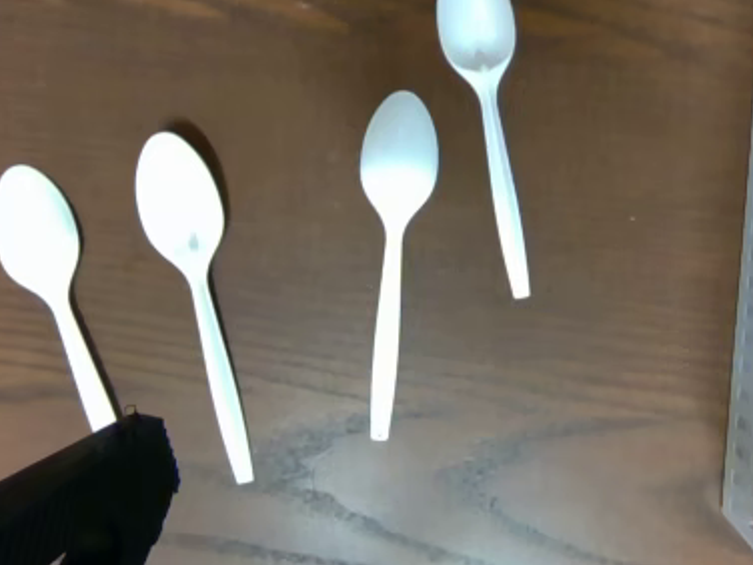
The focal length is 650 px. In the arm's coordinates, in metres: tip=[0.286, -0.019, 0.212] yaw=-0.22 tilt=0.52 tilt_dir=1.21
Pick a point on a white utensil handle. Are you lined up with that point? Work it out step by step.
White utensil handle: at (229, 411)
Where the gripper would land: (428, 318)
Offset right in the picture ≈ -0.095 m
Offset up in the picture ≈ -0.044 m
Picture right, in the arm's axes = (cos(yaw), sin(yaw)) = (cos(-0.22), sin(-0.22)) = (0.976, -0.218)
Picture up, in the arm's axes = (-sin(yaw), cos(yaw)) = (0.218, 0.976)
Move = offset right × picture right + offset up × picture up = -0.095 × (0.976, -0.218) + (-0.044) × (0.218, 0.976) = (-0.102, -0.022) m
New position = tip + move = (0.286, -0.019) + (-0.102, -0.022) = (0.184, -0.041) m
Length of the move = √((-0.102)² + (-0.022)²) = 0.104 m
Lined up (within 0.02 m)? 0.104 ≥ 0.02, so no
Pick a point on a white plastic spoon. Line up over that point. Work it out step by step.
White plastic spoon: at (179, 201)
Where the gripper would land: (428, 318)
Offset right in the picture ≈ -0.118 m
Offset up in the picture ≈ 0.056 m
Picture right, in the arm's axes = (cos(yaw), sin(yaw)) = (cos(-0.22), sin(-0.22)) = (0.976, -0.218)
Picture up, in the arm's axes = (-sin(yaw), cos(yaw)) = (0.218, 0.976)
Move = offset right × picture right + offset up × picture up = -0.118 × (0.976, -0.218) + 0.056 × (0.218, 0.976) = (-0.103, 0.080) m
New position = tip + move = (0.286, -0.019) + (-0.103, 0.080) = (0.183, 0.061) m
Length of the move = √((-0.103)² + 0.080²) = 0.130 m
Lined up to begin with (within 0.02 m)? 0.130 ≥ 0.02, so no
